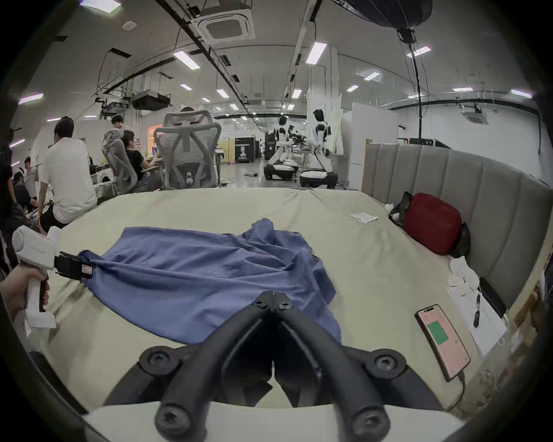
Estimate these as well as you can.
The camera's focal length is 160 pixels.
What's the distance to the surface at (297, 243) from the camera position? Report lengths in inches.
about 16.1 inches
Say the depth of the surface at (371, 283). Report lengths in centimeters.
about 29.1 centimeters
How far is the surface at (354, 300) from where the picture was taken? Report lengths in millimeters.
about 258 millimeters
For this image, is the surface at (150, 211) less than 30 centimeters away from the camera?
no
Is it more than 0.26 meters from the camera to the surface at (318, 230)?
yes
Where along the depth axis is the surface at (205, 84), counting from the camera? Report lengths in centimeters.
about 482.0 centimeters
